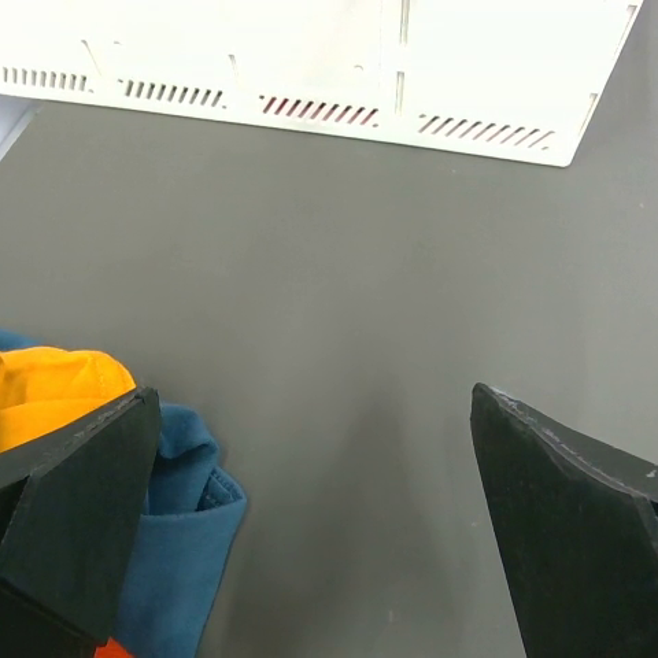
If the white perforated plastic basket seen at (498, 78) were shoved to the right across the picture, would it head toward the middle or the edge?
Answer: the edge
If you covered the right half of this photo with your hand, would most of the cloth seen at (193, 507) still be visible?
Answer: yes
